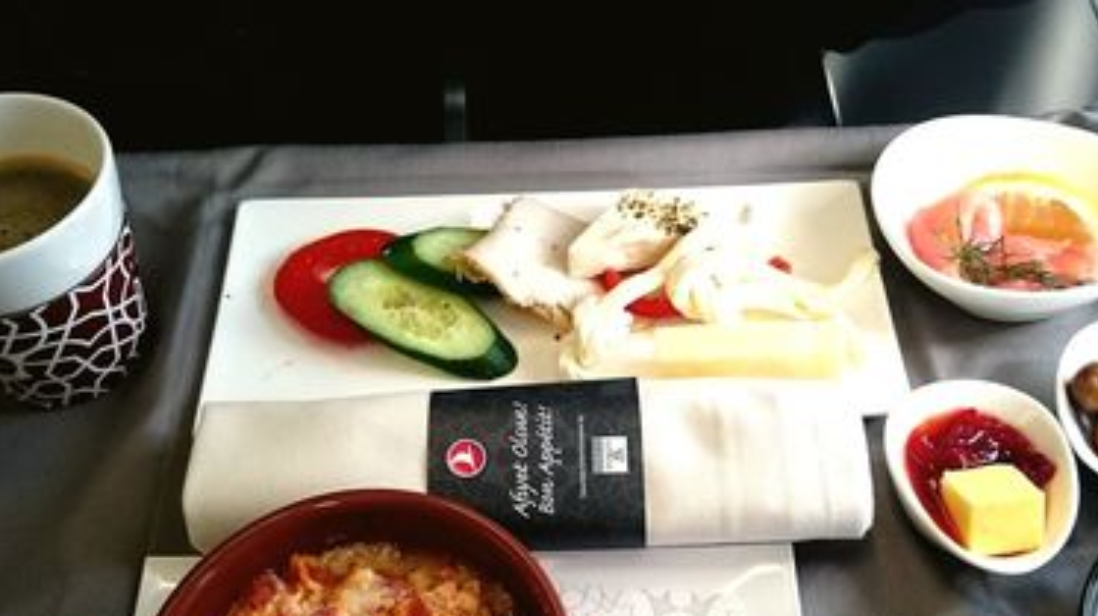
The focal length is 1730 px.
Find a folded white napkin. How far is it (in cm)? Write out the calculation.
Position in the image: (684, 458)
Opposite edges: (195, 458), (866, 464)
Span in the image = √((866 − 195)² + (464 − 458)²) = 671 px
Actual span ≈ 20.8 cm
Depth = focal length × actual span / span in the image = 1730 × 20.8 / 671 = 53.6 cm
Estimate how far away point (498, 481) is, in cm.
53.0
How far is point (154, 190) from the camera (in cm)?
64.3
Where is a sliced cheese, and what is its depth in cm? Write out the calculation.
Position in the image: (722, 352)
Opposite edges: (560, 361), (858, 346)
Span in the image = √((858 − 560)² + (361 − 346)²) = 298 px
Actual span ≈ 9.9 cm
Depth = focal length × actual span / span in the image = 1730 × 9.9 / 298 = 57.5 cm
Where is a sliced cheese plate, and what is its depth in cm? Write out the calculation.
Position in the image: (372, 369)
Opposite edges: (219, 310), (878, 281)
Span in the image = √((878 − 219)² + (310 − 281)²) = 660 px
Actual span ≈ 22.9 cm
Depth = focal length × actual span / span in the image = 1730 × 22.9 / 660 = 60.0 cm
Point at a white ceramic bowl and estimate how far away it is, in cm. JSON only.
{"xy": [1040, 154], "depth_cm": 63.3}
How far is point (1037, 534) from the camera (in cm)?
53.2
